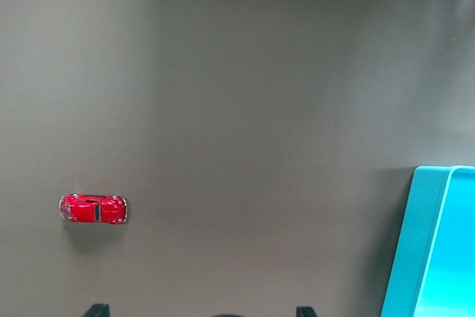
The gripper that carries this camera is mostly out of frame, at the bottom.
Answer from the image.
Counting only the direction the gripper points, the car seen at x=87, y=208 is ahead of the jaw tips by 313 millimeters.
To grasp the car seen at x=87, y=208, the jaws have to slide left.
